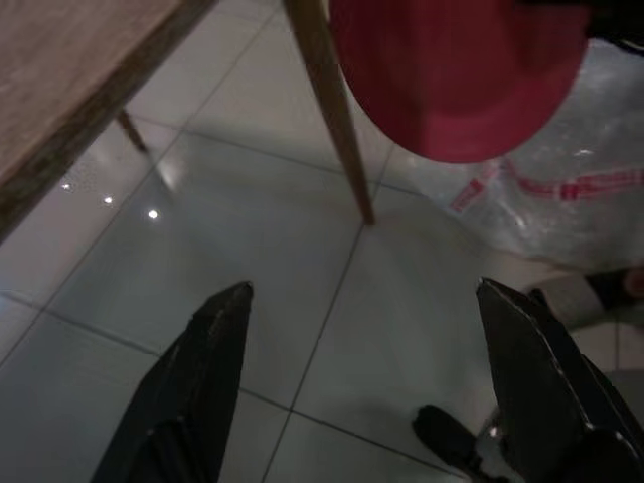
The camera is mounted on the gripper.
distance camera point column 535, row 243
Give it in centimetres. 80.1 centimetres
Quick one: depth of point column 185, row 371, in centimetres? 7.4 centimetres
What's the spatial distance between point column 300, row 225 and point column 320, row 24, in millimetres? 436 millimetres
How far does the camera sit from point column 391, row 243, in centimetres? 86.4 centimetres
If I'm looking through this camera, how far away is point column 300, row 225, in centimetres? 87.9 centimetres
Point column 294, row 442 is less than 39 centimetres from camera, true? no
